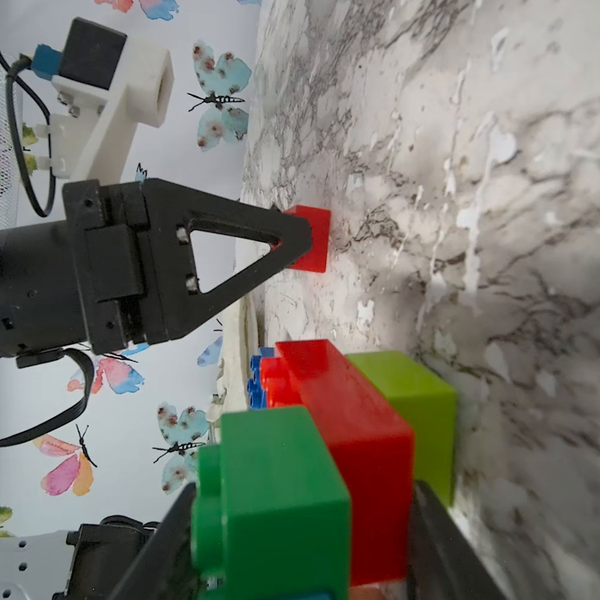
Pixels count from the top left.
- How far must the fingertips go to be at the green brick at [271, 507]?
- ~0.040 metres
